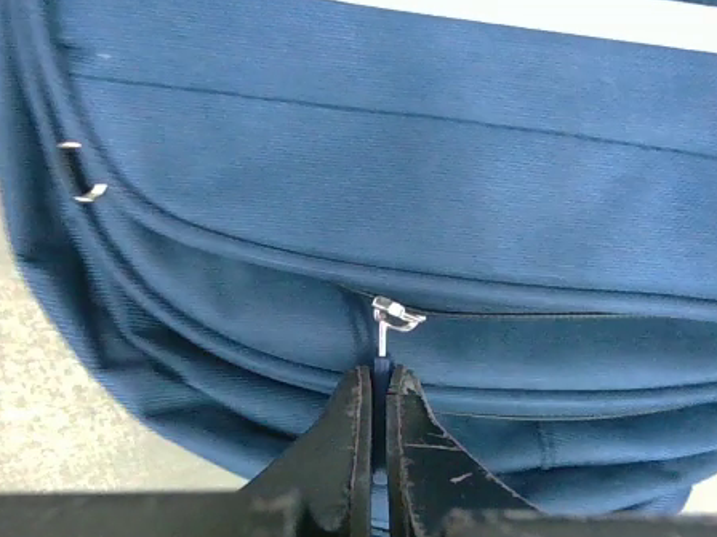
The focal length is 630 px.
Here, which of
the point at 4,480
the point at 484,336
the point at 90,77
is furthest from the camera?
the point at 4,480

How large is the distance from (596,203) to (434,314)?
0.141ft

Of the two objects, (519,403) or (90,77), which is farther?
(519,403)

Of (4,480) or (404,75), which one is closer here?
(404,75)

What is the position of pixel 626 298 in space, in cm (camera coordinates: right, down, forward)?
(6.3, 0.7, 14.5)

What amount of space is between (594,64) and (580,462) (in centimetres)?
11.6

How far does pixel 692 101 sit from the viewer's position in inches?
5.26

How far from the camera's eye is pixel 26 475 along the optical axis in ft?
0.734

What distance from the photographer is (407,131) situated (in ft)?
0.427

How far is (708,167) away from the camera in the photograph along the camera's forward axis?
0.453 ft

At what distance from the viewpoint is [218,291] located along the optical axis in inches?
5.59

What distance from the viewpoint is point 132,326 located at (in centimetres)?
15.3

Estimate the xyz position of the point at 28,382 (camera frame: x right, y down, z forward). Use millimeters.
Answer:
(-117, 41, 221)

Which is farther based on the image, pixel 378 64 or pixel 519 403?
pixel 519 403

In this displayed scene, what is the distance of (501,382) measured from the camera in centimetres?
15.7

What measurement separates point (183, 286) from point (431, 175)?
2.38 inches

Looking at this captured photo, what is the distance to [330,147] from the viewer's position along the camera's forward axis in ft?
0.428

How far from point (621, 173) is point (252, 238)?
81 mm

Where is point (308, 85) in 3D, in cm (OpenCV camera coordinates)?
(-1.0, -3.6, 12.7)

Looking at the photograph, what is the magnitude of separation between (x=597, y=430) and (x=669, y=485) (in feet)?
0.140

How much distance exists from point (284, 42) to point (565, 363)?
0.101 meters

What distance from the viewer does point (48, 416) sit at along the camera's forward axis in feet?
0.730

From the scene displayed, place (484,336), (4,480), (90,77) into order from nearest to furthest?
(90,77) < (484,336) < (4,480)
